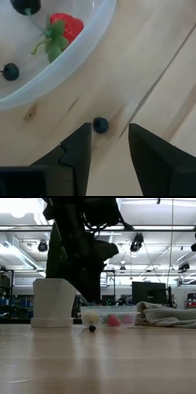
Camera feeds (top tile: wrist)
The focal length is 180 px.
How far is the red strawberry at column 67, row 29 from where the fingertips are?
4.1 in

